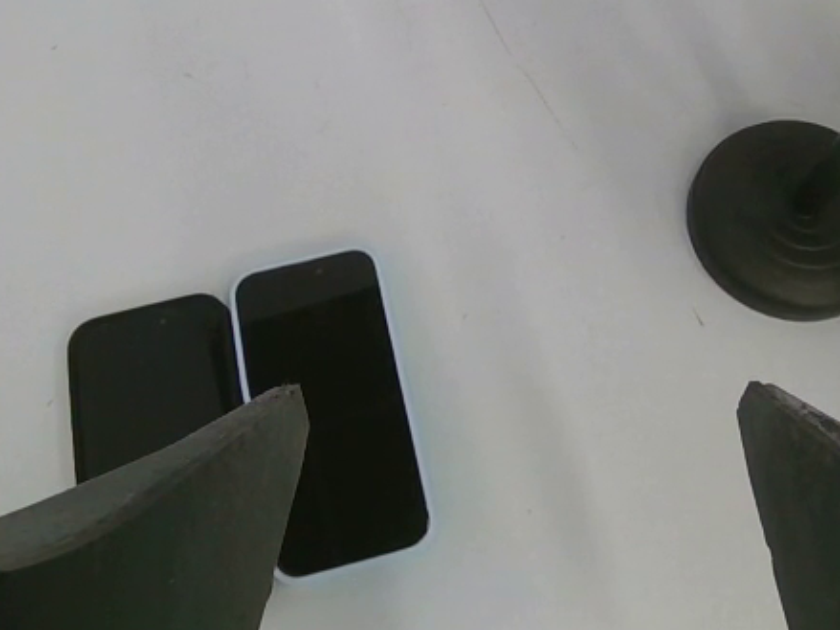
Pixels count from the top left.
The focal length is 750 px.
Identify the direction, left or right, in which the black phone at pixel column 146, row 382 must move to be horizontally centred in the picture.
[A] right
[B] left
A

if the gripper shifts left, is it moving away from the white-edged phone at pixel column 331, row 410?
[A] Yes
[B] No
B

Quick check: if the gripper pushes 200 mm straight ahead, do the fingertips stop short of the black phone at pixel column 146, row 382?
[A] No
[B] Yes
A

